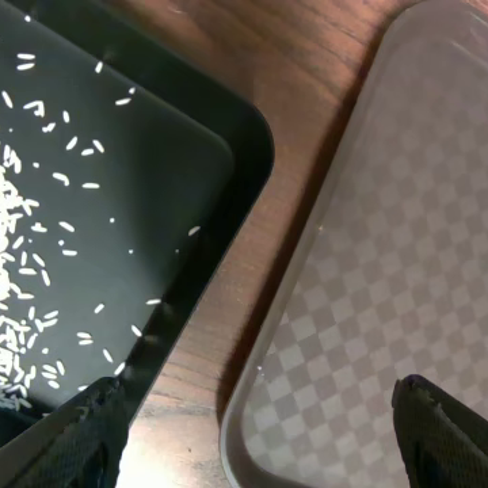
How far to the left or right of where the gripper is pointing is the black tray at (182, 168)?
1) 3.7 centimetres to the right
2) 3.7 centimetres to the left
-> 2
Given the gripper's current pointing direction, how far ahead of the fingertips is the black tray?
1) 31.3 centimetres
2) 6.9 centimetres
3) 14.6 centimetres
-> 3
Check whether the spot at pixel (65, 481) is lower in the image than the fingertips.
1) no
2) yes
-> 2
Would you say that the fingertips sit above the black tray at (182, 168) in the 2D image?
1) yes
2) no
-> 2
